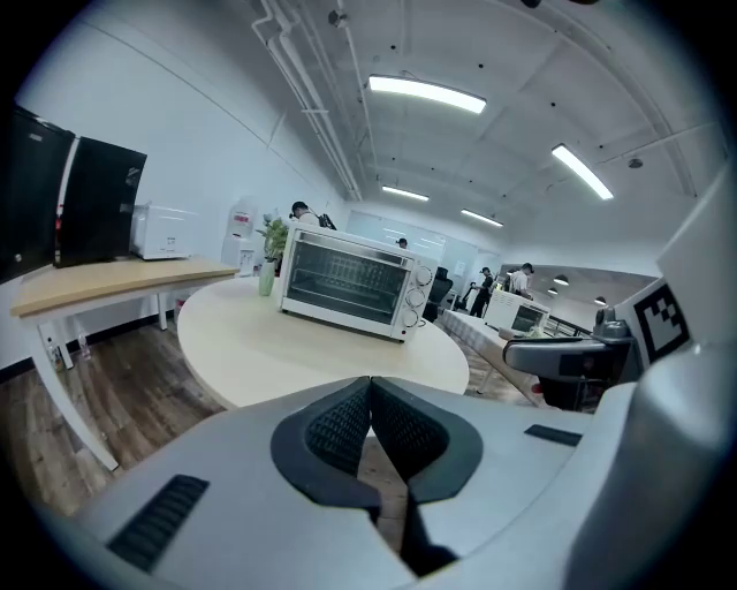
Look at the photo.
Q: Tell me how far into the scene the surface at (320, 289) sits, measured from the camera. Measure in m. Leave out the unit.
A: 0.509
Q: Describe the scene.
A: A gripper points towards a round table holding a toaster oven and a green plant in a vase. Other tables, black cabinet-like units and several people are visible around the white-walled room. Long bright lights hang from the ceiling.
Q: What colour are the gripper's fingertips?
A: The gripper's fingertips are black.
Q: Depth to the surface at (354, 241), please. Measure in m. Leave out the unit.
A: 0.466
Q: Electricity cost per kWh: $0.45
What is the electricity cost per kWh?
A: $0.45 per kWh
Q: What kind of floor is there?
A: Brown wood-look flooring
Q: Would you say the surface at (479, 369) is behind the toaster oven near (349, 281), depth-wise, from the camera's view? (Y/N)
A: Y.
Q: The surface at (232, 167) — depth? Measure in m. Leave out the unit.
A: 1.498
